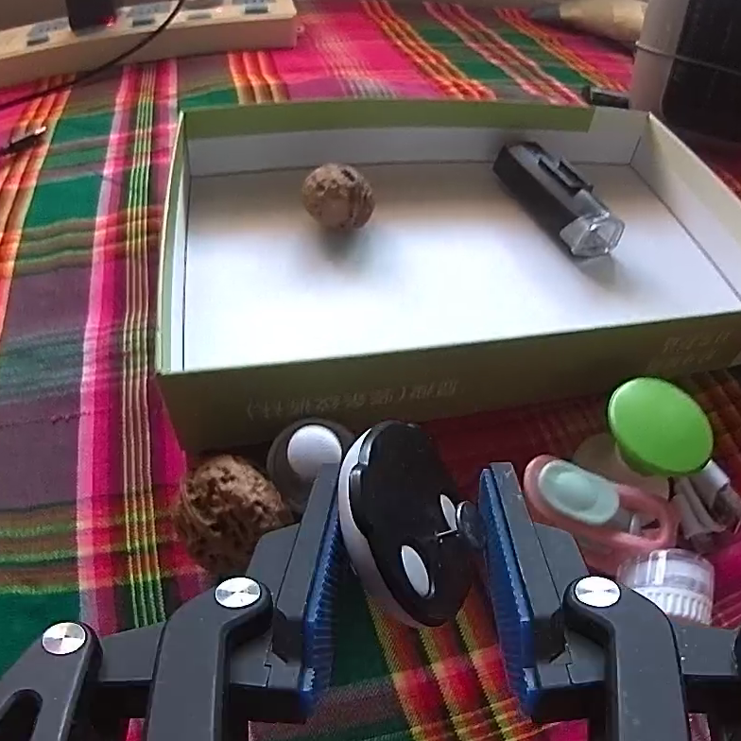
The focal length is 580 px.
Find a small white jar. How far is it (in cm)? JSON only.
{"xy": [669, 578], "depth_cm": 12.1}
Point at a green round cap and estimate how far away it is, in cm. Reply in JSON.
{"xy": [658, 426], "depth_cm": 14.6}
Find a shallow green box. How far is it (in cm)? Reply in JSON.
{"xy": [460, 375], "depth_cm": 15.8}
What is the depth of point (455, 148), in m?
0.270
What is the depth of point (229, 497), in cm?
12.1
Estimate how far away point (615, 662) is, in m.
0.063
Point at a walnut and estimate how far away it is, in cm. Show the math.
Location: (336, 195)
Edges: (301, 197), (373, 197)
Size in pixels = 373 - 301 = 72 px
Actual size ~ 2.7 cm
Depth = focal length * actual size / size in pixels = 580 * 2.7 / 72 = 21.8 cm
